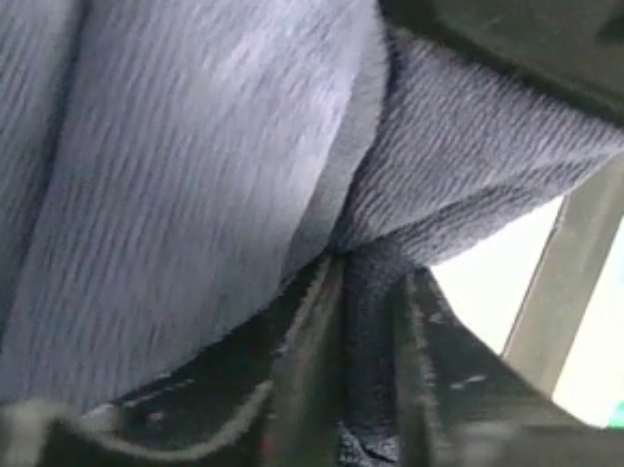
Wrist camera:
Checking pixel [31, 73] against pixel [369, 196], the one with less depth is pixel [31, 73].
In this image, the depth of pixel [217, 294] is roughly eleven centimetres.
The picture puts pixel [153, 16] at a depth of nine centimetres.
Measured from the camera, pixel [294, 343] is ten centimetres away.
The real-world distance between pixel [151, 365] and pixel [294, 343] is approximately two centimetres.
